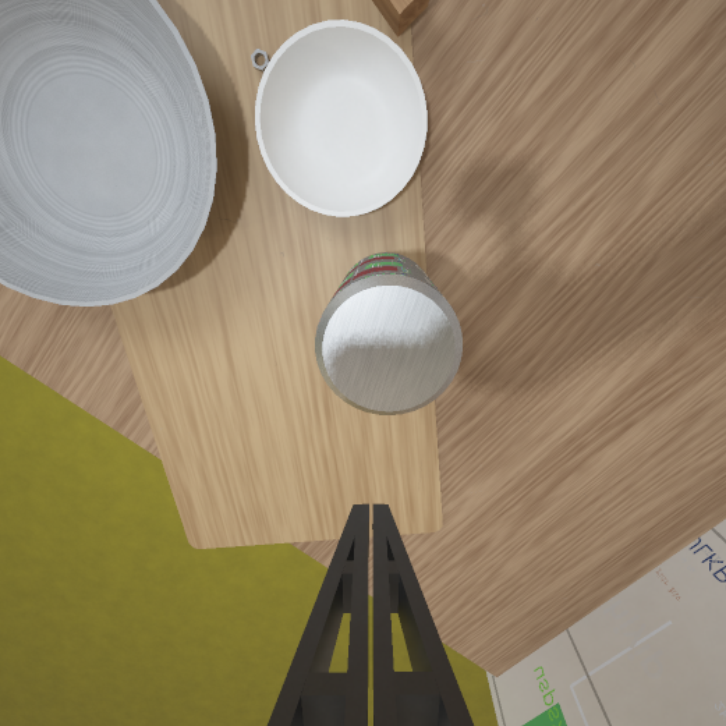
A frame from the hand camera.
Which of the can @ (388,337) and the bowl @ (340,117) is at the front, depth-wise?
Looks like the can.
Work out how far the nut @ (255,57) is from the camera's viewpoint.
Maybe 24.0 cm.
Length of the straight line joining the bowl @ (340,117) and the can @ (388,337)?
About 16.2 cm.
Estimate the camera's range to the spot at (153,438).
It's roughly 34.1 cm from the lens.
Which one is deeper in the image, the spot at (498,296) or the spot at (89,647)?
I think the spot at (89,647).
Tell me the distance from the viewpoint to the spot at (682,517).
Roughly 34.6 cm from the viewpoint.
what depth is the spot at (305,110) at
Close to 24.7 cm.
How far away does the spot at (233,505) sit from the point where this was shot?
35.8 cm.
